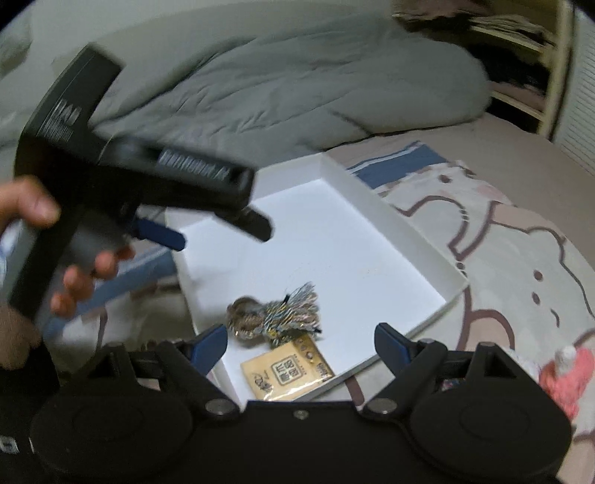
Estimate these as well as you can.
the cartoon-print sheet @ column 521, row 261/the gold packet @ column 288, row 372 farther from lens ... cartoon-print sheet
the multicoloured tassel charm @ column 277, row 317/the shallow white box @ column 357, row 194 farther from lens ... shallow white box
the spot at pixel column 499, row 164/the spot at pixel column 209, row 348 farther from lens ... spot at pixel column 499, row 164
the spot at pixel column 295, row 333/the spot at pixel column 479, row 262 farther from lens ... spot at pixel column 479, row 262
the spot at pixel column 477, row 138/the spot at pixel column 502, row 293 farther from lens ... spot at pixel column 477, row 138
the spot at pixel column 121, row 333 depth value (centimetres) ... 27.5
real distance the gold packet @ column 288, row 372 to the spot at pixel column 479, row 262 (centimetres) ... 29.6
